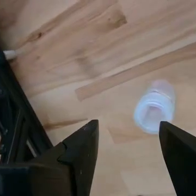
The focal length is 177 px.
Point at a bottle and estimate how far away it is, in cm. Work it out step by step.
Position in the image: (154, 111)
Opposite edges: (142, 95), (172, 119)
Size in pixels = √((172 − 142)² + (119 − 95)²) = 38 px
Real size ≈ 3.1 cm
Distance from the camera = focal length × real size ÷ size in pixels = 177 × 3.1 ÷ 38 = 14.4 cm
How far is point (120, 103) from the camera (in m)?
0.22
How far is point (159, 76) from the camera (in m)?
0.19
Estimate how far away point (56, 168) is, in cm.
5.3
